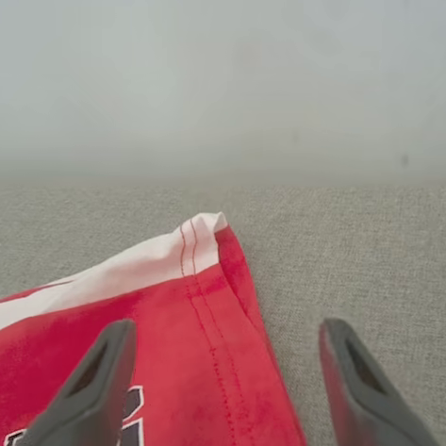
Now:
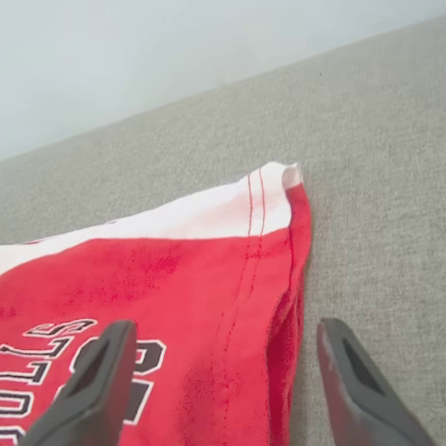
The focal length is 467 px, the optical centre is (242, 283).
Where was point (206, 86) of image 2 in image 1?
[255, 127]
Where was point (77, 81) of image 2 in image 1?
[85, 70]
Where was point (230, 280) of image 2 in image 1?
moved
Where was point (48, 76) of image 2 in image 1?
[46, 53]
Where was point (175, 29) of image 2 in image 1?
[237, 48]
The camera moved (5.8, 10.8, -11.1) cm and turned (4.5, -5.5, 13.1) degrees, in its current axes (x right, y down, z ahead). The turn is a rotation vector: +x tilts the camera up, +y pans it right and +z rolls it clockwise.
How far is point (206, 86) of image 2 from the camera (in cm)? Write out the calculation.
In image 1: (255, 127)
Lens distortion: small
With the camera's turn undone = (255, 127) rotated by (-4.5, 5.5, -13.1) degrees = (268, 162)
Shift in y = 162 - 86 = 76 px
Pixels from centre = 162 - 283 = -121 px
Depth = (focal length * move down - pixels from centre * move ahead) / shift = (467 * 10.8 - (-121) * (-11.1)) / 76 = (5043.6 - 1343.1) / 76 = 3700.5 / 76 = 48.7 cm
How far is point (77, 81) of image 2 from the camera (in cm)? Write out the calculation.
In image 1: (85, 70)
Lens distortion: small
With the camera's turn undone = (85, 70) rotated by (-4.5, 5.5, -13.1) degrees = (100, 152)
Shift in y = 152 - 81 = 71 px
Pixels from centre = 152 - 283 = -131 px
Depth = (focal length * move down - pixels from centre * move ahead) / shift = (467 * 10.8 - (-131) * (-11.1)) / 71 = (5043.6 - 1454.1) / 71 = 3589.5 / 71 = 50.6 cm
